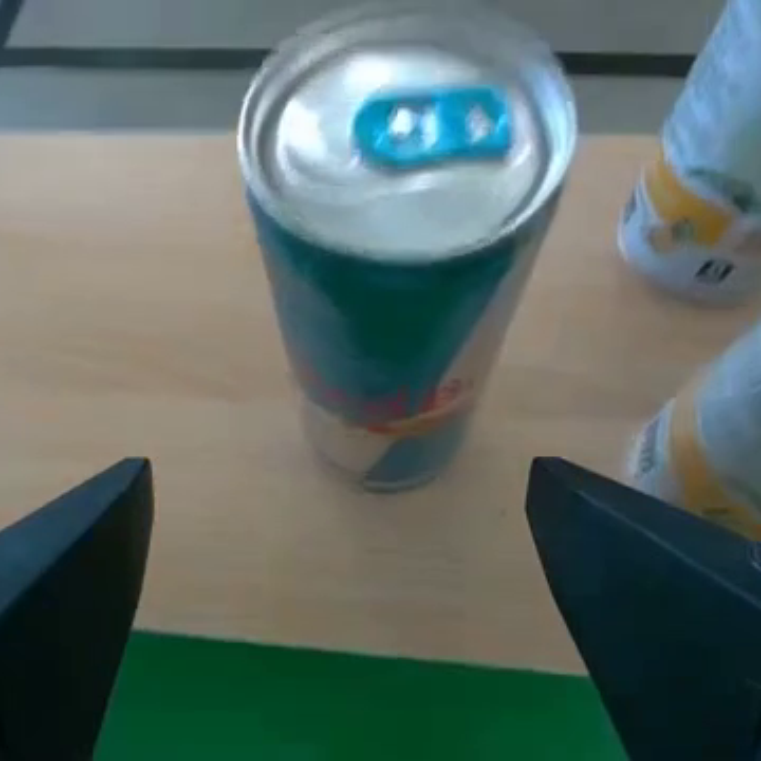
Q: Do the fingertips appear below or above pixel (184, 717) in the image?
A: above
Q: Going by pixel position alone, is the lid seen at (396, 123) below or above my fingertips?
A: above
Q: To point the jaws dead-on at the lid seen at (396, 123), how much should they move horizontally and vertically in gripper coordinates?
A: right 5 mm, then up 56 mm
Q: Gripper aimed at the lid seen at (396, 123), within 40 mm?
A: no
